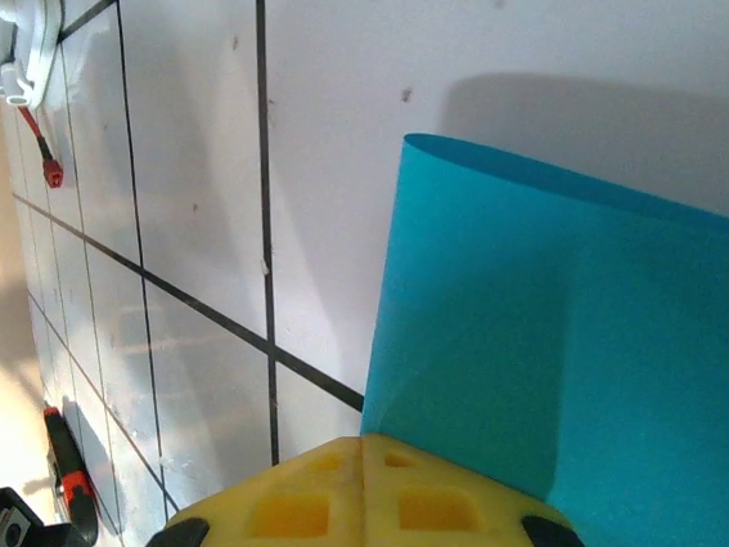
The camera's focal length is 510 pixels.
> What's the left-right and up-down distance between where the gripper is pointing and the teal paper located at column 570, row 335?
right 23 millimeters; up 40 millimeters
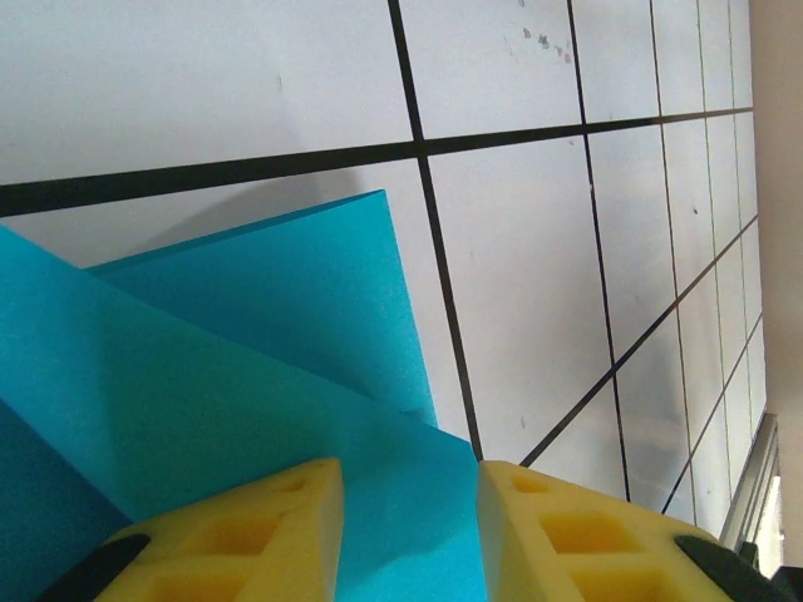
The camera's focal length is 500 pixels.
> What's the left-right and up-down distance between where the gripper is pointing and the teal paper located at column 305, row 287?
left 19 millimeters; up 35 millimeters
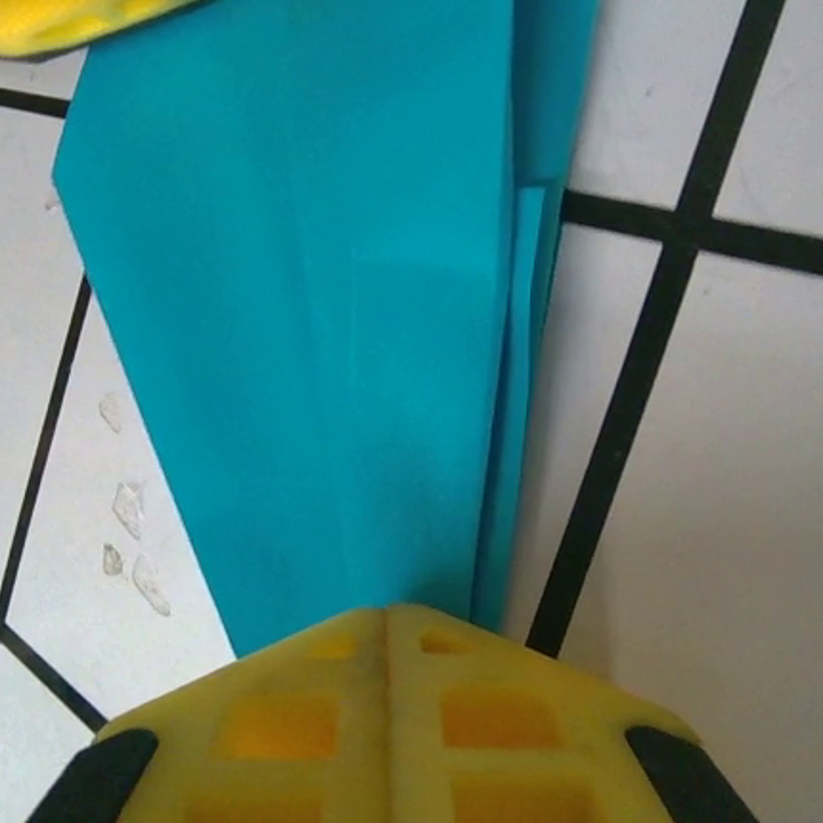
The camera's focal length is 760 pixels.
> What's the left-right and up-down distance between where the gripper is pointing and the teal-blue paper sheet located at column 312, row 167?
left 10 millimeters; up 51 millimeters
